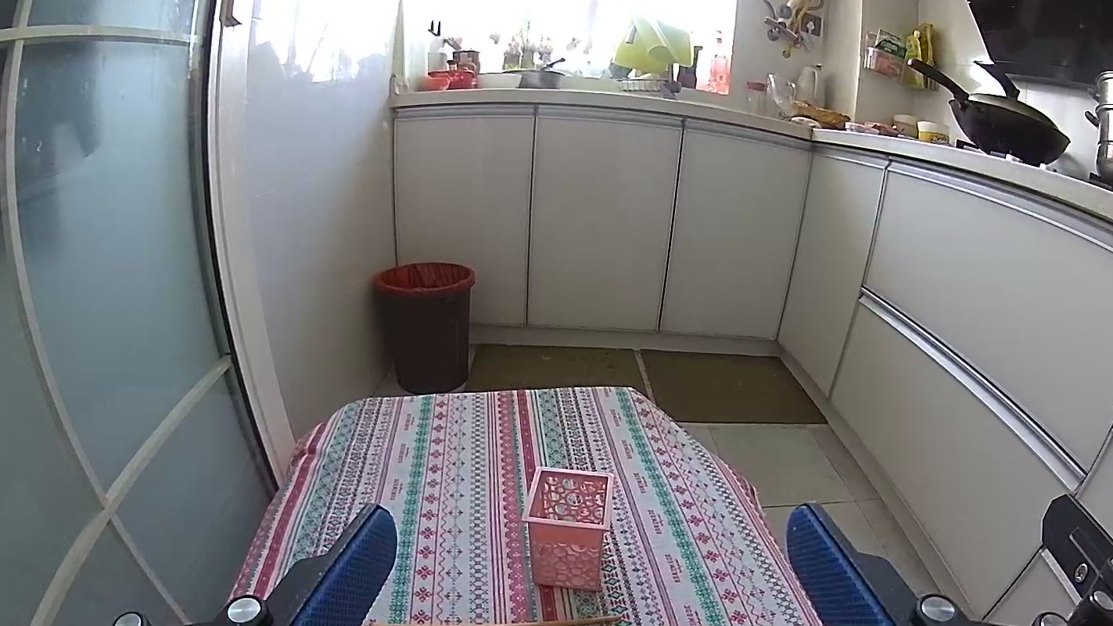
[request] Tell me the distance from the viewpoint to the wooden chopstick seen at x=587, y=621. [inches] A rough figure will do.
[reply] It's 16 inches away.
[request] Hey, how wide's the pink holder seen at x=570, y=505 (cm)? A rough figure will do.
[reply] Just about 7 centimeters.
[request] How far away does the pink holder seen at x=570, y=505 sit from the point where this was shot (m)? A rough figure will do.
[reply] The camera is 0.48 meters from the pink holder seen at x=570, y=505.
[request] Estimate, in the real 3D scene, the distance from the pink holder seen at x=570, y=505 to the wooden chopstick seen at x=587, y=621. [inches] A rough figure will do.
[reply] 5 inches or so.
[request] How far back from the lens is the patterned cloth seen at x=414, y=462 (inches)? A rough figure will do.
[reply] It's roughly 24 inches from the lens.
